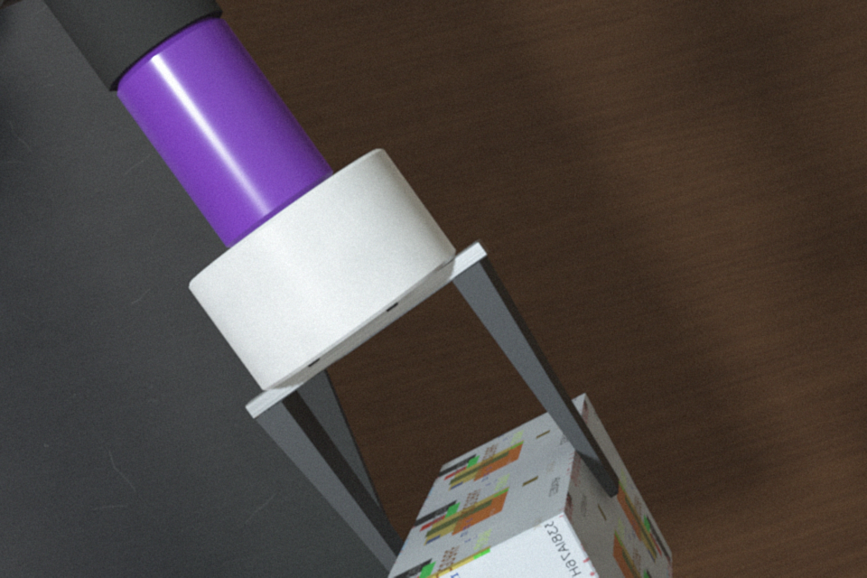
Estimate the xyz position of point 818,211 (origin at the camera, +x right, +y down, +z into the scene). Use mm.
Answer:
(421, -84, 1817)

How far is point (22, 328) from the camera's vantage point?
80.6cm

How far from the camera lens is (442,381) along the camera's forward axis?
1653mm

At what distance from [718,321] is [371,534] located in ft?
3.83

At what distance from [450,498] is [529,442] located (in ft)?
0.14

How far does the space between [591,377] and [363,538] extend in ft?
3.56

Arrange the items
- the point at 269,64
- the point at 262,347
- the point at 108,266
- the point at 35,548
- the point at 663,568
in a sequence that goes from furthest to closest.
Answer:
the point at 269,64 > the point at 108,266 > the point at 35,548 > the point at 663,568 > the point at 262,347

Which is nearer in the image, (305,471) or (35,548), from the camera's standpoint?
(305,471)

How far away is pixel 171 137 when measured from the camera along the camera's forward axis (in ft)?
1.87

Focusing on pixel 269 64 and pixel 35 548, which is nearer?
pixel 35 548

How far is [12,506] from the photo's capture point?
2.438 ft

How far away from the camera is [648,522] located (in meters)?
0.66

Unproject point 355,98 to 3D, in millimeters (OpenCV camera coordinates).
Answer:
(-89, -217, 1898)

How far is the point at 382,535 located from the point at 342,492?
0.070 ft

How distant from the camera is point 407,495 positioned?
1568mm

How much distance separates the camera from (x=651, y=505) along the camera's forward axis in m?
1.57

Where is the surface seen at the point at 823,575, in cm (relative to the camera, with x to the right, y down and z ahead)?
(35.9, 26.4, 153.1)

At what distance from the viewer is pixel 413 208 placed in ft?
1.88

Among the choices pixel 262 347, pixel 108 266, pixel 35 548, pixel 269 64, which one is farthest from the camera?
pixel 269 64

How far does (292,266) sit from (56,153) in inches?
14.54

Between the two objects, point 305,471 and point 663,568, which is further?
point 663,568

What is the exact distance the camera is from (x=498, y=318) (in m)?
0.57

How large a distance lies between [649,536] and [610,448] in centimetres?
4.0
